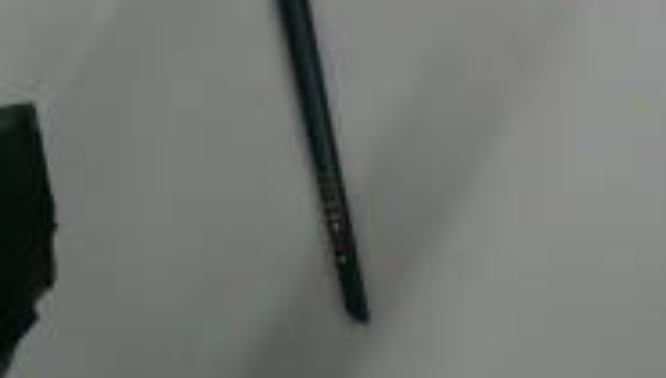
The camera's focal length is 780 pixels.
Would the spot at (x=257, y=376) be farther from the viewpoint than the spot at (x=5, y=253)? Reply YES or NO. YES.
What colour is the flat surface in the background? The surface is grey.
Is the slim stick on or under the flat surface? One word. On
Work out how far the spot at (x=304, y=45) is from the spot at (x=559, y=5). About 6.8 centimeters.
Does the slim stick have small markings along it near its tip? Yes, there is a row of small markings near the tip.
